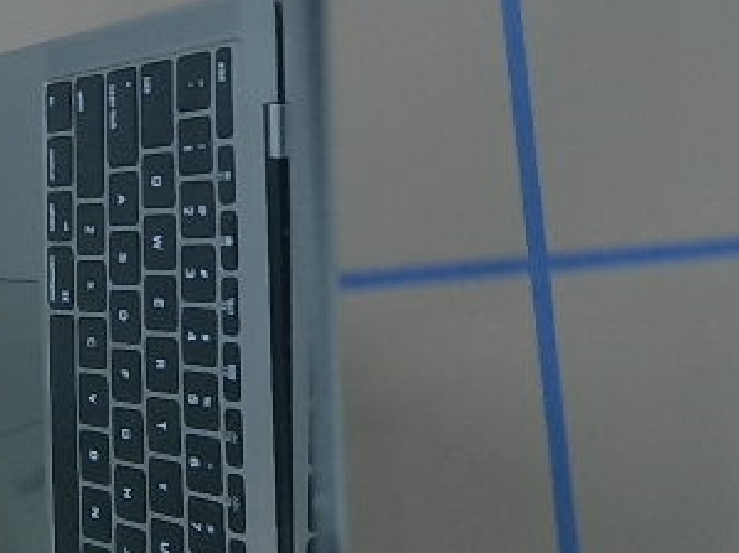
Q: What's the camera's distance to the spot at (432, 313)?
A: It's about 23.9 inches away.
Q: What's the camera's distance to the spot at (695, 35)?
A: It's about 24.2 inches away.
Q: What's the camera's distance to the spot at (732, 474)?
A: It's about 24.0 inches away.
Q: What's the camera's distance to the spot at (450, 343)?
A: It's about 23.9 inches away.
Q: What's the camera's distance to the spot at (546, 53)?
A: It's about 24.1 inches away.
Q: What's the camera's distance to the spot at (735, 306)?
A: It's about 24.1 inches away.
